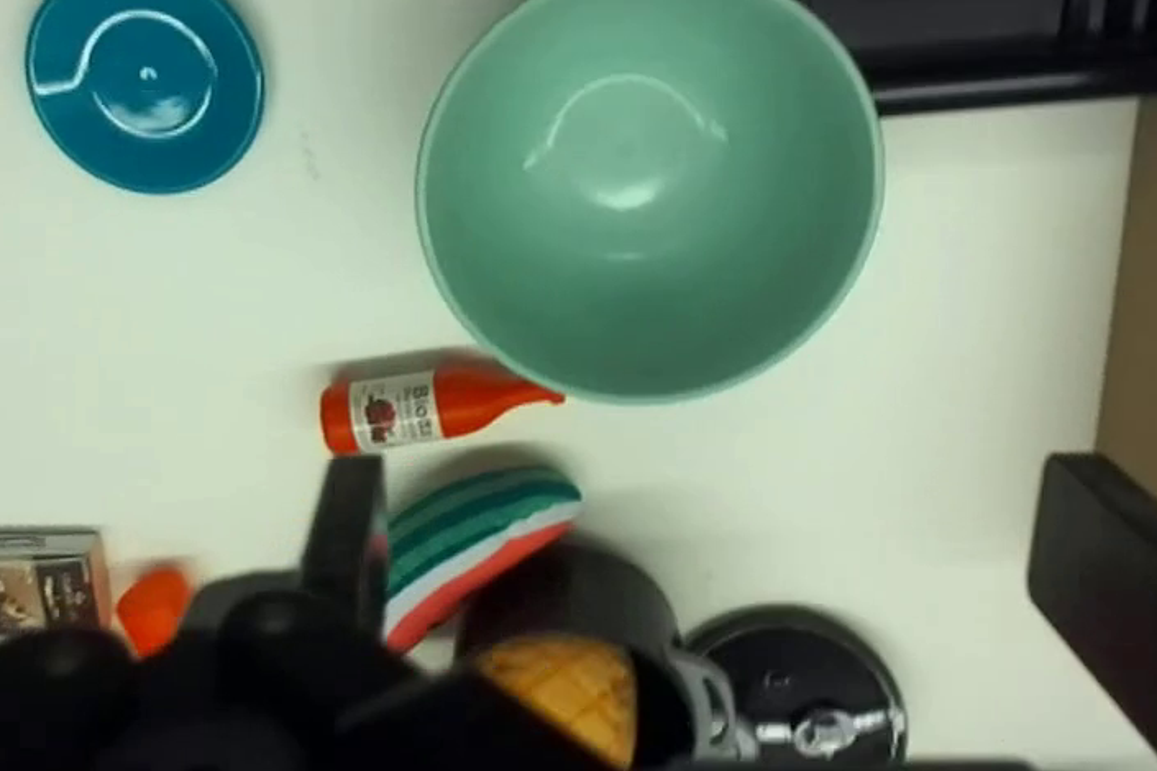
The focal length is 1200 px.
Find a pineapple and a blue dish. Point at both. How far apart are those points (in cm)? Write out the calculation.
Pineapple: pixel (575, 691), depth ≈ 52.7 cm
Blue dish: pixel (146, 77), depth ≈ 49.3 cm
Difference in the image plane ≈ 31.6 cm
Depth difference = 52.7 - 49.3 = 3.4 cm
Distance = √(difference in the image plane² + depth difference²) = √(31.6² + 3.4²) = 31.8 cm
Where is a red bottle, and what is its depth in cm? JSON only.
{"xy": [435, 409], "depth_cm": 53.5}
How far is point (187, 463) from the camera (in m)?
0.58
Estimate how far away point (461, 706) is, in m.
0.10
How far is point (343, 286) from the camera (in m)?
0.54
